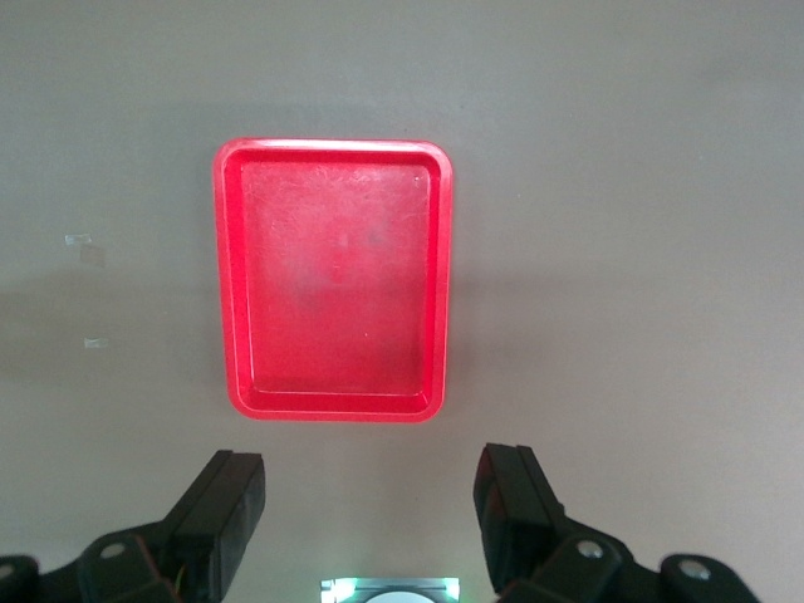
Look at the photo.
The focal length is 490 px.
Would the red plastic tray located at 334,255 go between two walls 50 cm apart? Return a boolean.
true

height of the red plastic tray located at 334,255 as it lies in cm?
~2.9 cm

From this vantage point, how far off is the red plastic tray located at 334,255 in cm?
~58.1 cm

